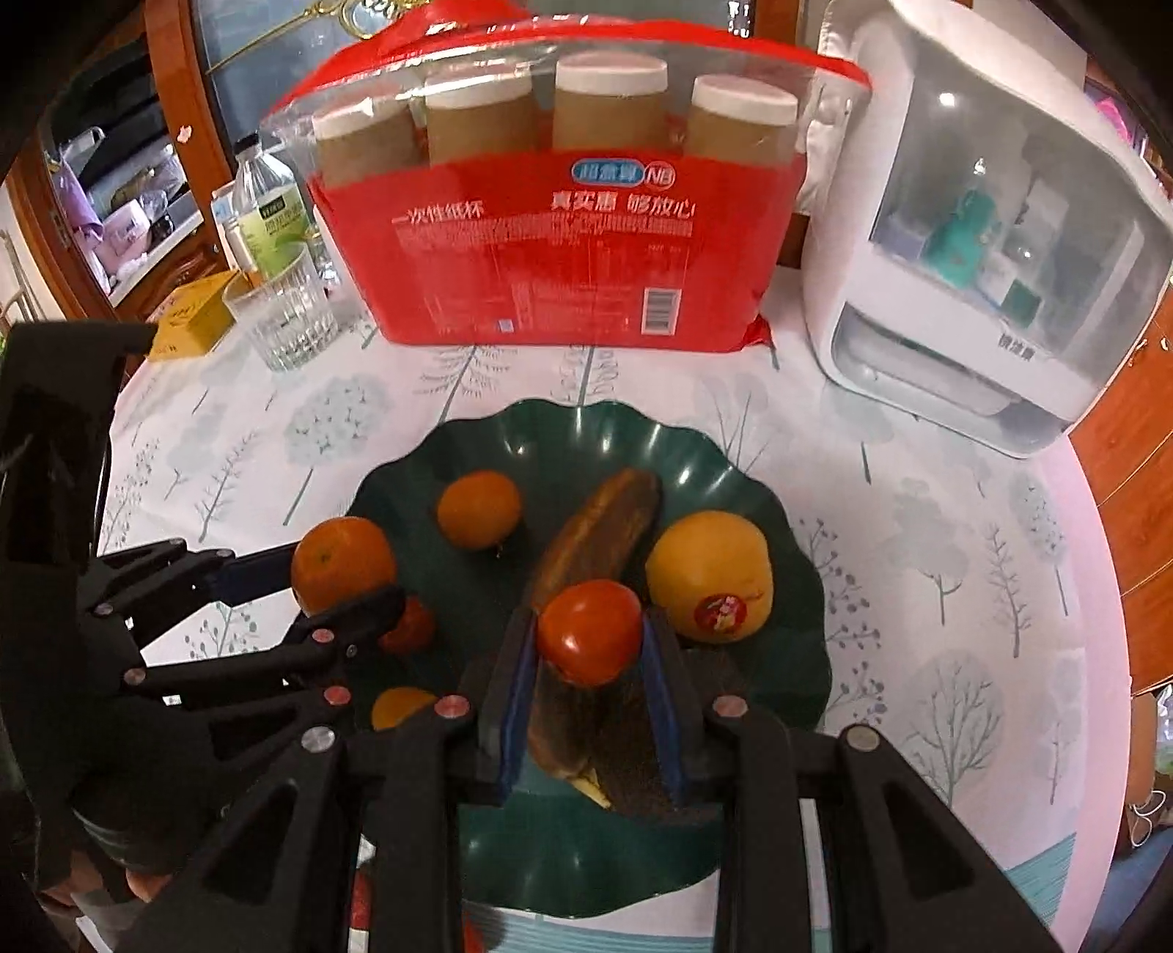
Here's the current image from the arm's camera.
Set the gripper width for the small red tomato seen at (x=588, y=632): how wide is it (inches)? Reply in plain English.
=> The small red tomato seen at (x=588, y=632) has a width of 1.1 in.
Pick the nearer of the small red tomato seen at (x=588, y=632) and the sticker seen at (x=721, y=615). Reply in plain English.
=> In the comparison between the small red tomato seen at (x=588, y=632) and the sticker seen at (x=721, y=615), the closer to the camera is the small red tomato.
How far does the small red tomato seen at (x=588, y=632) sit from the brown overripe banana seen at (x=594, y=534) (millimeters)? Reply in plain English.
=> The real-world distance between the brown overripe banana seen at (x=594, y=534) and the small red tomato seen at (x=588, y=632) is approximately 78 mm.
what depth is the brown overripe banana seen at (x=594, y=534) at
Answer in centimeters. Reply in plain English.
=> The depth of the brown overripe banana seen at (x=594, y=534) is 18.1 cm.
